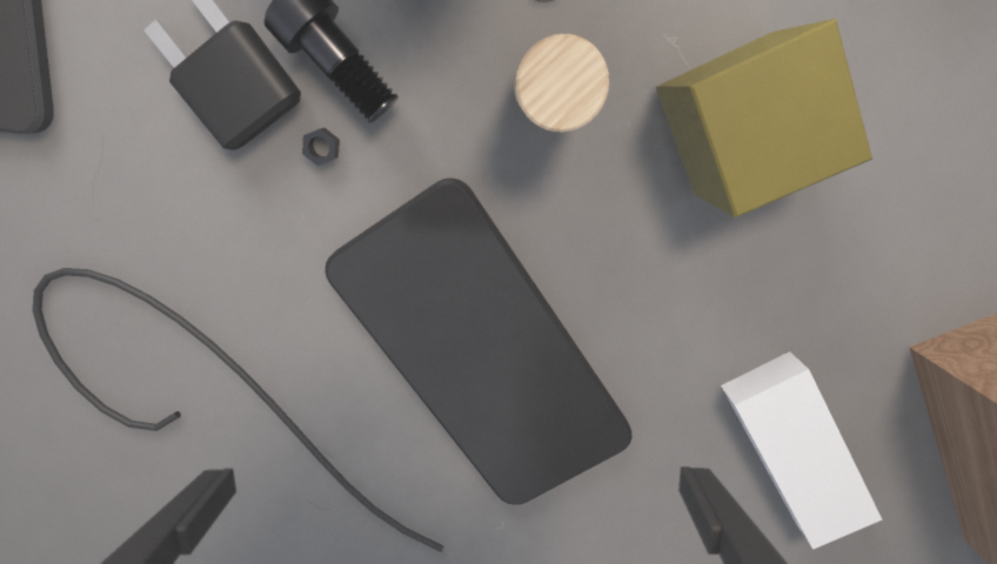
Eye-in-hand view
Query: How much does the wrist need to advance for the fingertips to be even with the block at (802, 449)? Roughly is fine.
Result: About 0.12 metres.
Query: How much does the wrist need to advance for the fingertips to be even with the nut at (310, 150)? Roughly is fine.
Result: About 0.13 metres.
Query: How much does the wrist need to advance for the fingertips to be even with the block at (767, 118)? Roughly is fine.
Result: About 0.08 metres.
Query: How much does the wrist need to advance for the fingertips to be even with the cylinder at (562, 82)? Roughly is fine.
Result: About 0.07 metres.
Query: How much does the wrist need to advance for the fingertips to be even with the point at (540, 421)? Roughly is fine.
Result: About 0.13 metres.
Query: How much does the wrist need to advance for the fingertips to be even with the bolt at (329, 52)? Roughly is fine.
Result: About 0.11 metres.
